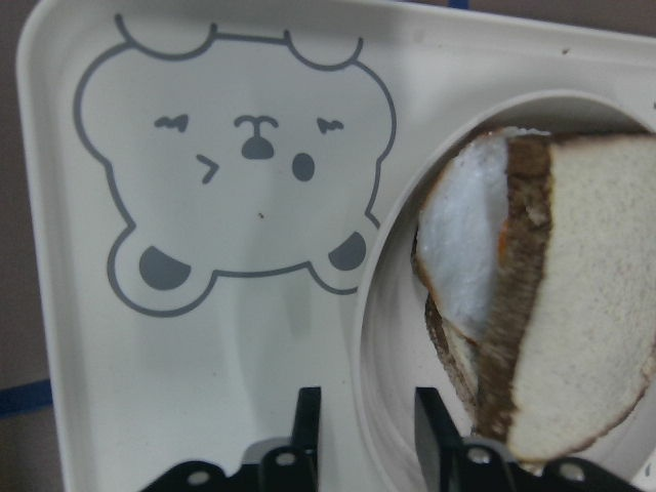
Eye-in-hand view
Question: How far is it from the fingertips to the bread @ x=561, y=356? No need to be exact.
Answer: 8 centimetres

